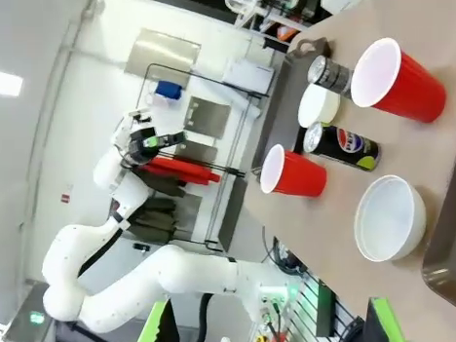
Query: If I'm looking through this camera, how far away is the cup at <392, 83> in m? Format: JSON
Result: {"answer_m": 0.380}
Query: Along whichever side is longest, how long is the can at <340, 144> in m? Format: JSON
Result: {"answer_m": 0.124}
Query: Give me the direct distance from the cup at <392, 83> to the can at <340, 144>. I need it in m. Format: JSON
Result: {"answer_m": 0.148}
